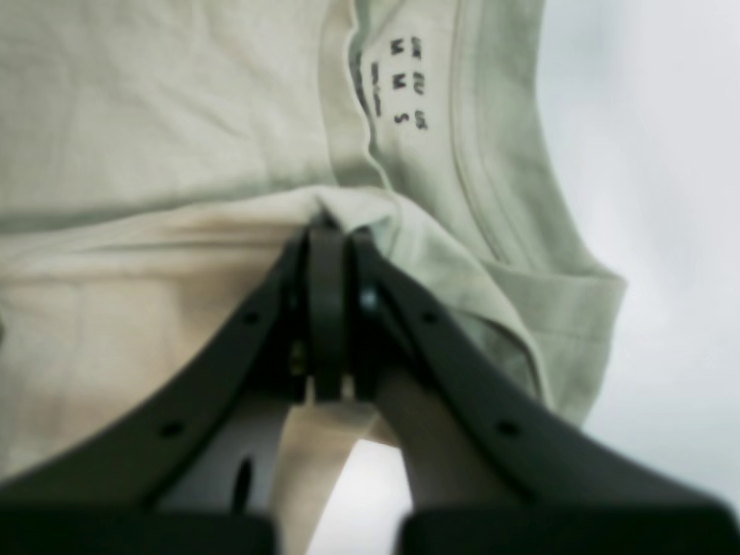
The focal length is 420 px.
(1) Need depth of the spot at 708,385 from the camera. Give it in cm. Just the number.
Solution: 13.3
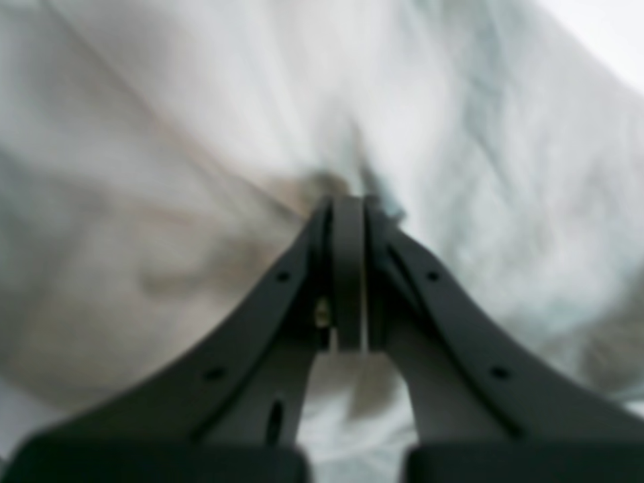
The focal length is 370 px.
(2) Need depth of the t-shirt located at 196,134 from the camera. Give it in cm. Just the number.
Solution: 13.1
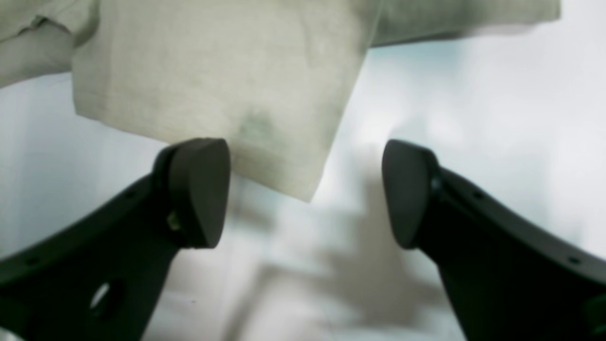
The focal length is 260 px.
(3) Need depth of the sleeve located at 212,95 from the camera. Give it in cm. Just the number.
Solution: 14.8
